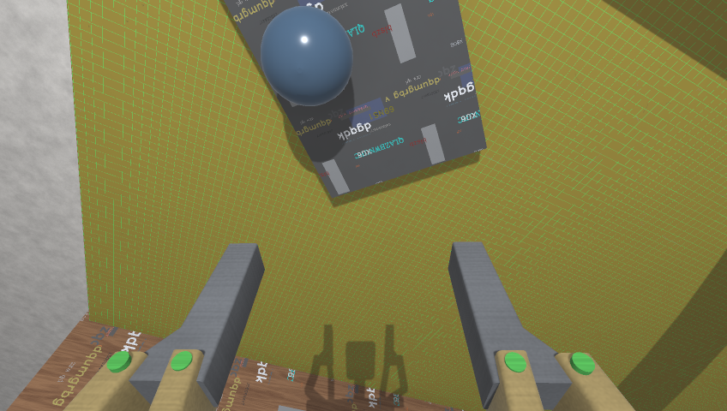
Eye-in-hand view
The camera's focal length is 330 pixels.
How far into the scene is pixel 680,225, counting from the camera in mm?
400 mm
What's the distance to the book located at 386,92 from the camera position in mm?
295 mm
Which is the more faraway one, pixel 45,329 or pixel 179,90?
pixel 45,329
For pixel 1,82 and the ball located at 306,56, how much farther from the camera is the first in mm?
879 mm
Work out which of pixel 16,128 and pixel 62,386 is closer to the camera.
pixel 62,386
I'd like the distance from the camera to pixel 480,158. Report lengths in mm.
352 mm
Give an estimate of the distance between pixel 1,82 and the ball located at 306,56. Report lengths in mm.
1487 mm
